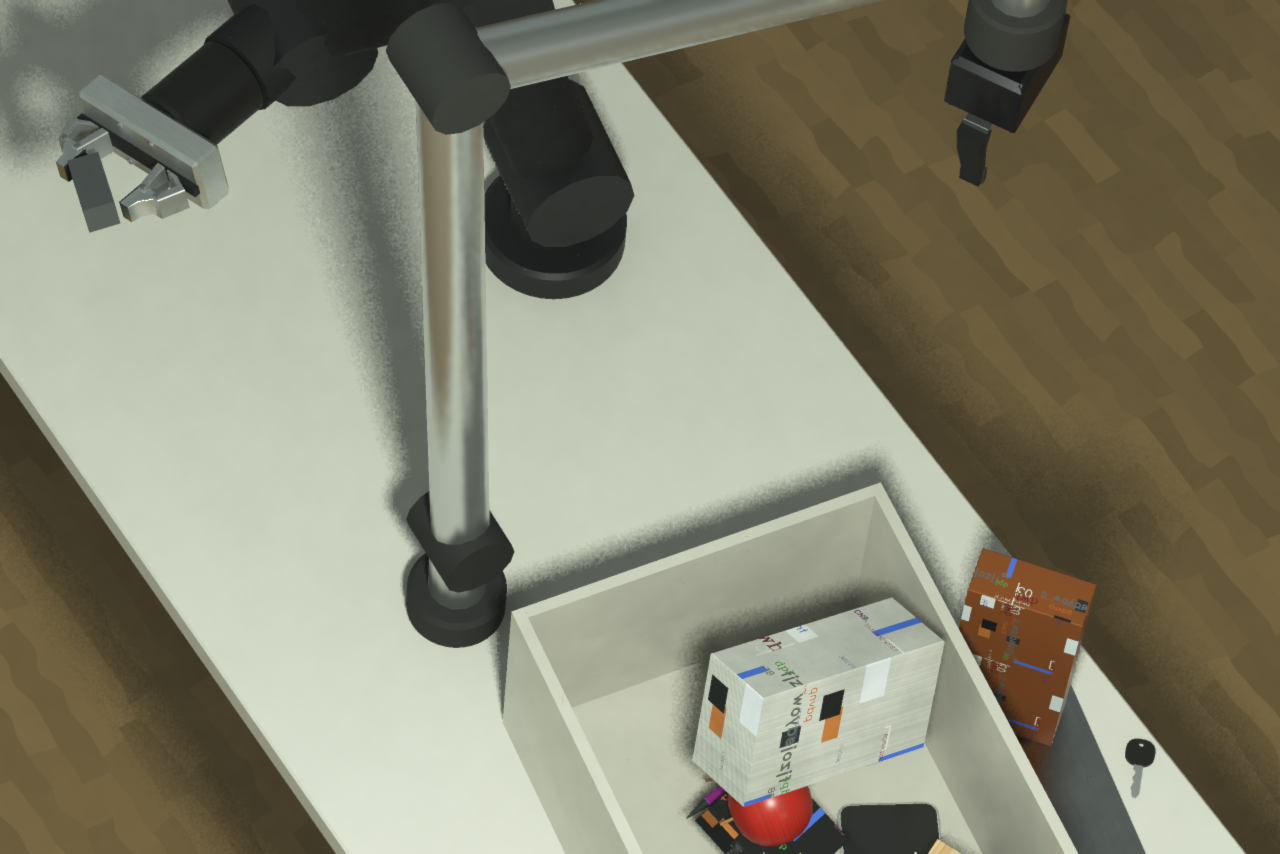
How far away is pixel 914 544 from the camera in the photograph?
13.681 ft

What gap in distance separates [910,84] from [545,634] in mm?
1455

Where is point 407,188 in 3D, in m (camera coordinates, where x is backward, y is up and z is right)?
(-4.318, 0.192, -0.188)

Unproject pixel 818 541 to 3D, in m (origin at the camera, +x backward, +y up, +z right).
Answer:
(-4.015, -0.086, 0.134)

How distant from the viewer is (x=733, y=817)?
389.0 cm

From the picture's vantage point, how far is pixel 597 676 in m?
4.05

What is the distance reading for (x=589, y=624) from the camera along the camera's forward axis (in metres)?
3.97

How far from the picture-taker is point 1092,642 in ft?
16.26

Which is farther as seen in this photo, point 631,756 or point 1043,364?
point 1043,364

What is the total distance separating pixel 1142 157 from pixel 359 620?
141.0 centimetres

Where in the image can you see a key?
[1139, 760]

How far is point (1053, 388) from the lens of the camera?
5.10 meters

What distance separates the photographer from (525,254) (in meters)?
4.25

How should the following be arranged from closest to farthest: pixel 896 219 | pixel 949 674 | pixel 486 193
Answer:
pixel 949 674 → pixel 486 193 → pixel 896 219

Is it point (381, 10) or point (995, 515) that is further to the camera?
point (995, 515)

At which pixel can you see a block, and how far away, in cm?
(93, 192), 396.9 cm

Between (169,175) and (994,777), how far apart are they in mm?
757

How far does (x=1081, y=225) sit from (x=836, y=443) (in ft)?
3.44

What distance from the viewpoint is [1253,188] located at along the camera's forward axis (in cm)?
523.9
